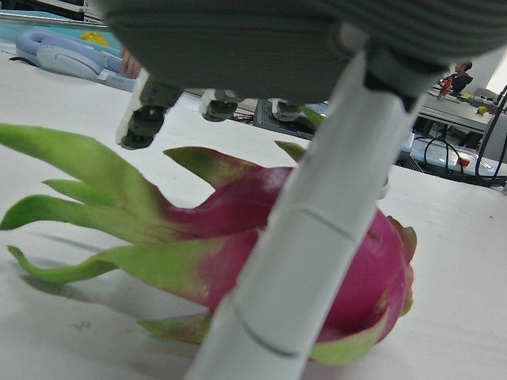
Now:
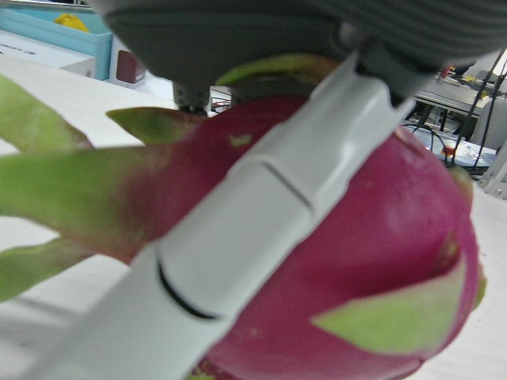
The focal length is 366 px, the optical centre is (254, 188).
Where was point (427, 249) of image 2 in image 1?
moved
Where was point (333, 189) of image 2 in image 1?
moved
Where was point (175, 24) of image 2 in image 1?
on the gripper
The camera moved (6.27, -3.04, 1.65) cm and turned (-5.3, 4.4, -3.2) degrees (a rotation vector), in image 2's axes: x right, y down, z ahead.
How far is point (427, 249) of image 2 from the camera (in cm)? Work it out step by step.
Match in image 1: it moved, so can't triangulate
Depth ≈ 8.8 cm
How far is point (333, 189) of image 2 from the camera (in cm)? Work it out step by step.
Match in image 1: it moved, so can't triangulate
Depth ≈ 6.8 cm
